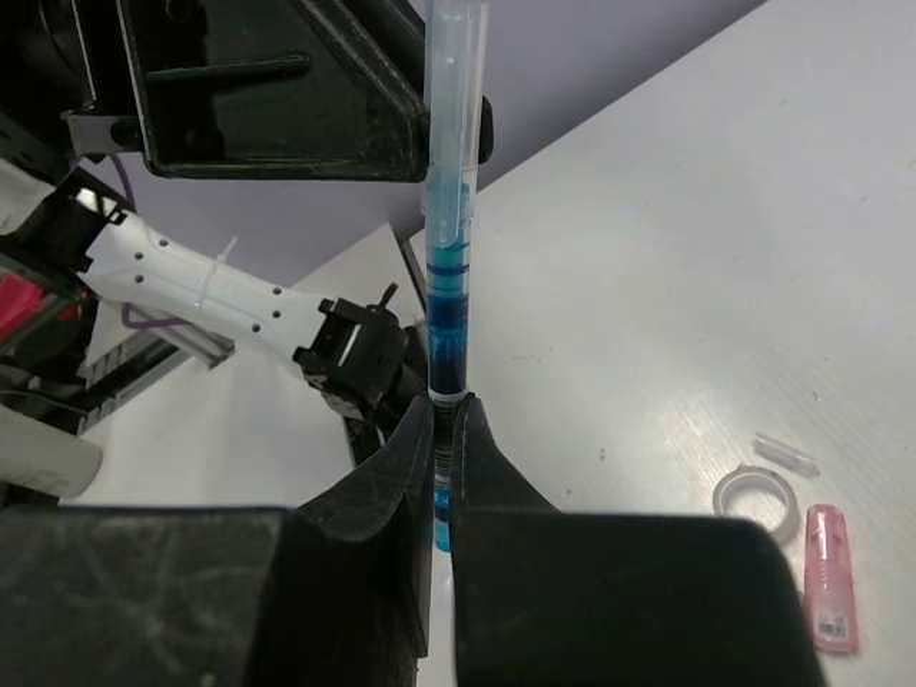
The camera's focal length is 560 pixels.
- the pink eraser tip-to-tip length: 8.4 centimeters
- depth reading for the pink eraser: 33.8 centimeters
